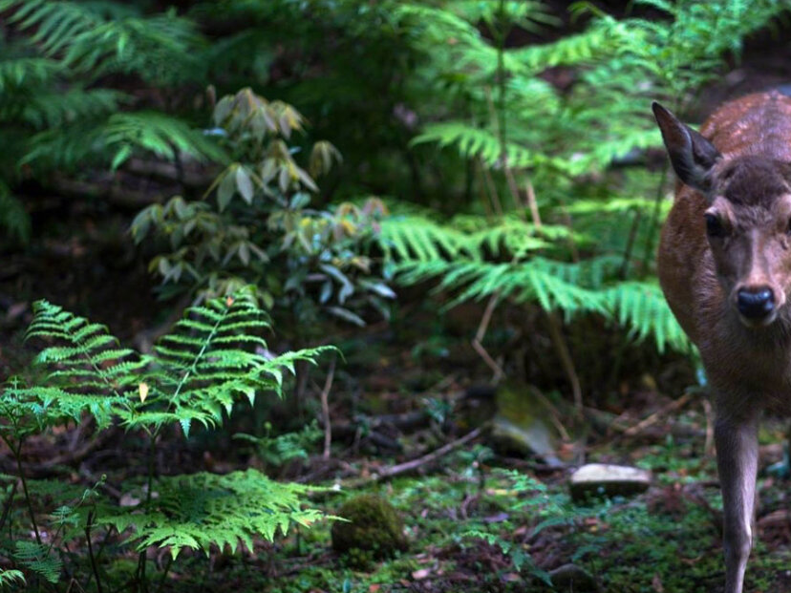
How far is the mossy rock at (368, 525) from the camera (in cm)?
479.3
